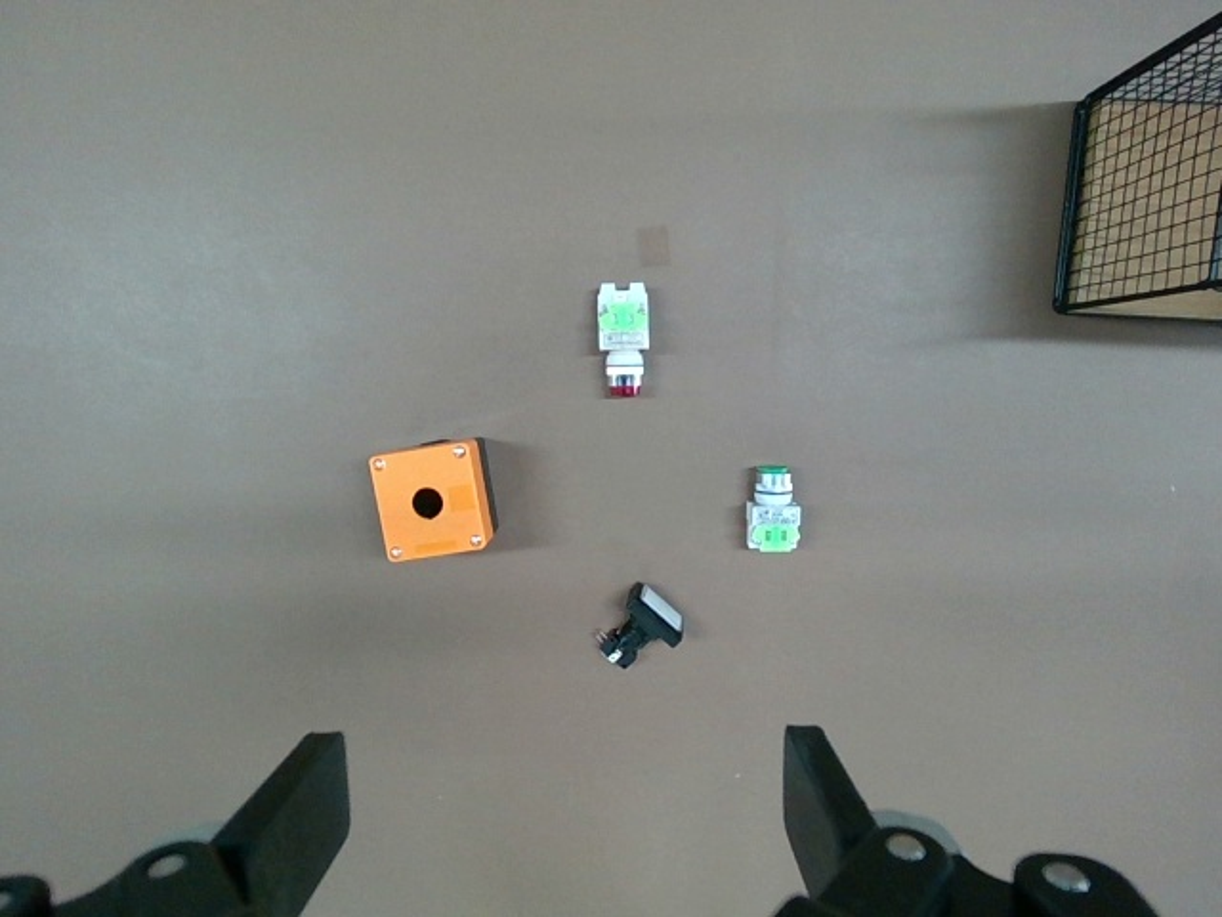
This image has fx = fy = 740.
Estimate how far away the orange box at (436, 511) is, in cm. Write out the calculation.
Real span ≈ 7.9 cm
Endpoints: (425, 446), (444, 555)
Apparent span = √((444 − 425)² + (555 − 446)²) = 111 px
Distance from the camera = focal length × real span ÷ apparent span = 740 × 7.9 ÷ 111 = 52.7 cm
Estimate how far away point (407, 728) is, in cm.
60.5
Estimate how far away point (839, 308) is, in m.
0.567
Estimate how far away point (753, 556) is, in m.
0.589
